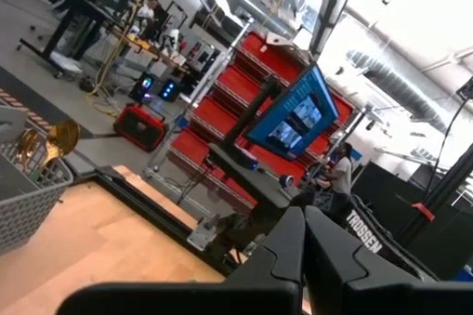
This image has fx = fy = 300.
**Question:** How far must the jaws travel forward to reach the level of the basket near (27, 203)?
(A) 10.3 inches (B) 39.1 inches (C) 25.1 inches (D) 16.0 inches
**Answer:** A

**Question:** Please report the left/right offset of the basket from the gripper.
(A) right by 13.5 inches (B) left by 13.5 inches
**Answer:** B

